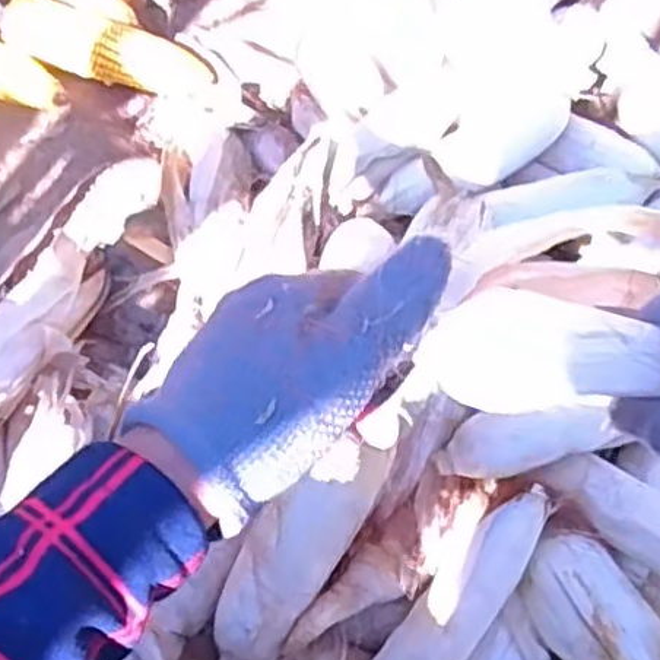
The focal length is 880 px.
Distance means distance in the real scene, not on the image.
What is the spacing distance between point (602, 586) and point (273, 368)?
41.2cm

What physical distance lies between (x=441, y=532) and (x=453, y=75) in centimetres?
38.1

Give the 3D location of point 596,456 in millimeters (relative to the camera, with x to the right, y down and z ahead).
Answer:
(192, 91, 633)

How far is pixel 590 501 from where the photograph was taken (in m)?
0.627

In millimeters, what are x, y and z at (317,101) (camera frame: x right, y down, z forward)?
(-11, -194, 780)

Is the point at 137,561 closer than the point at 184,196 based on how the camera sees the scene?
Yes

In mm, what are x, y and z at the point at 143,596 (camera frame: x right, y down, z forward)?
(-56, 80, 259)

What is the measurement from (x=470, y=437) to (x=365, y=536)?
0.102m

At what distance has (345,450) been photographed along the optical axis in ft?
1.106

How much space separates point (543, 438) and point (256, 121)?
0.383 meters

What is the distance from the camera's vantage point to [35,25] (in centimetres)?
81.6

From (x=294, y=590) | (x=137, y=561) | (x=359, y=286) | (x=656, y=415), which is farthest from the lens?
(x=294, y=590)

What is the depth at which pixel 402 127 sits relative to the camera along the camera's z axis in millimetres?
722

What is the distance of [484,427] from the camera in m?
0.612

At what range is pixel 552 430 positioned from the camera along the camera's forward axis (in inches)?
23.91

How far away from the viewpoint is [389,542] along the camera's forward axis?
24.09 inches

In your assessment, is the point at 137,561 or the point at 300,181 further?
the point at 300,181

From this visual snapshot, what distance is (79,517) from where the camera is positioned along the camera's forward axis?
0.816 feet

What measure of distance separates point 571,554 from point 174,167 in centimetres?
44.8

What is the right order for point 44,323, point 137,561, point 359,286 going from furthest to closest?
point 44,323 > point 359,286 > point 137,561

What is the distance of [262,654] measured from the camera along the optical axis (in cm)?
56.7

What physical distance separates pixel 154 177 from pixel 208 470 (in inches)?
22.96

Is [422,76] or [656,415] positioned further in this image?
[422,76]
